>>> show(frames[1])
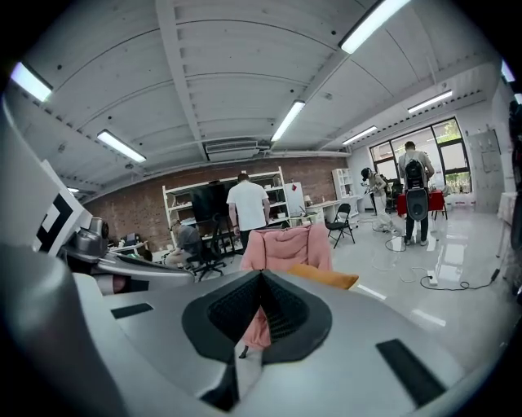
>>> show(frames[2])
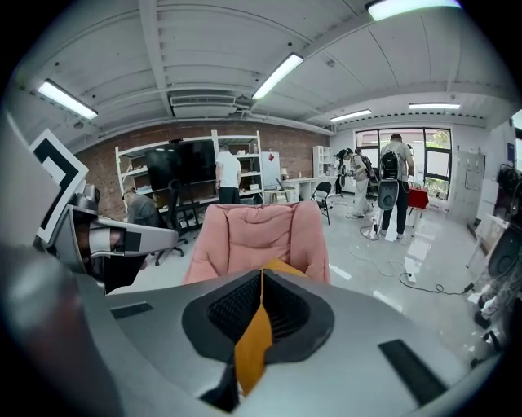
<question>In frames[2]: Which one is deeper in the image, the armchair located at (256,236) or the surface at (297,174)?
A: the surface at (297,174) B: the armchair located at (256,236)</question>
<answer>A</answer>
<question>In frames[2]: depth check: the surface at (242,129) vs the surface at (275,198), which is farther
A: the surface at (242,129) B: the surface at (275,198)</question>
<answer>A</answer>
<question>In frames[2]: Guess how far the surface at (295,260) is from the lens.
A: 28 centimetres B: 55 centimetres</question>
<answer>B</answer>
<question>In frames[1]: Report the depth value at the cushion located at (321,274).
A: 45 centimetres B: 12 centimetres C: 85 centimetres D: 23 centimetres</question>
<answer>A</answer>
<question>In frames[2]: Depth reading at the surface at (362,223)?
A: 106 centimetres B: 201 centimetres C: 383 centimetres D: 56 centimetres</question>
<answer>B</answer>
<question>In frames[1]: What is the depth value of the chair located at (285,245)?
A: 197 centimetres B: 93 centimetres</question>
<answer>B</answer>
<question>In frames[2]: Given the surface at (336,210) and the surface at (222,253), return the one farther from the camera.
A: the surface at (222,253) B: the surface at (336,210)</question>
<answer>B</answer>
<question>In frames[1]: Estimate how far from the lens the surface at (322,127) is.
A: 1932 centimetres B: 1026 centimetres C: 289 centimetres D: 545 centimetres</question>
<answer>C</answer>
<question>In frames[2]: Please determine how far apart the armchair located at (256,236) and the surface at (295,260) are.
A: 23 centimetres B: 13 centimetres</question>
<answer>A</answer>
